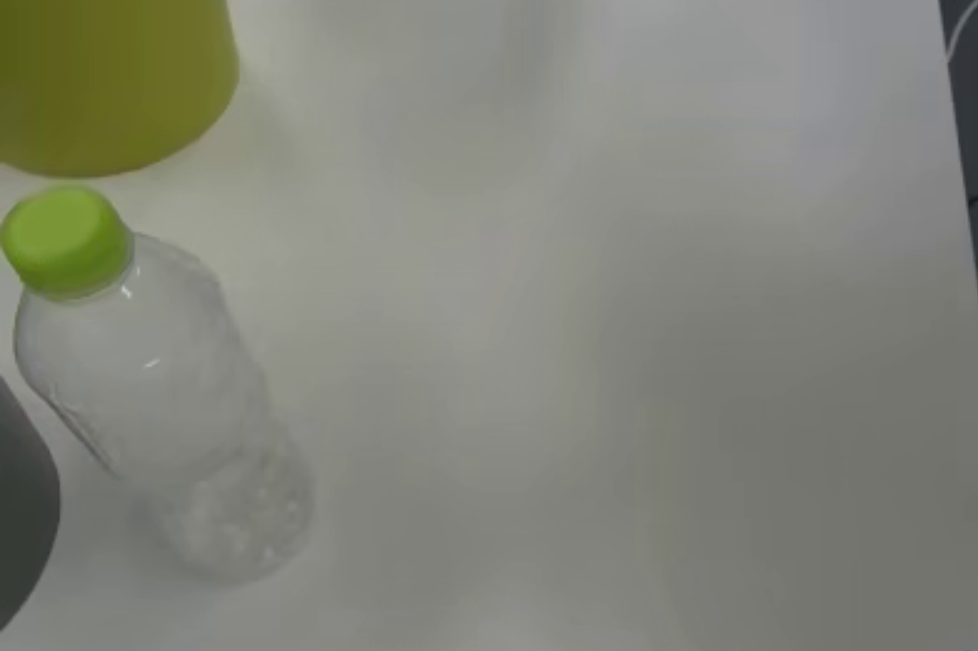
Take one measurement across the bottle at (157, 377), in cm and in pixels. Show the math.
True size ≈ 6.5 cm
Edges: (82, 443), (231, 314)
Apparent size = √((231 - 82)² + (443 - 314)²) = 197 px
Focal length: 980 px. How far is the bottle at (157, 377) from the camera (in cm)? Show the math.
Distance from the camera = focal length × true size / apparent size = 980 × 6.5 / 197 = 32.3 cm
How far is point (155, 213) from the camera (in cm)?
54.0
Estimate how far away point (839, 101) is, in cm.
60.6
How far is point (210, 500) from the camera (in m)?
0.368
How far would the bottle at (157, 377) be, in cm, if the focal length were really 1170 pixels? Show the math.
Distance from the camera = focal length × true size / apparent size = 1170 × 6.5 / 197 = 38.6 cm
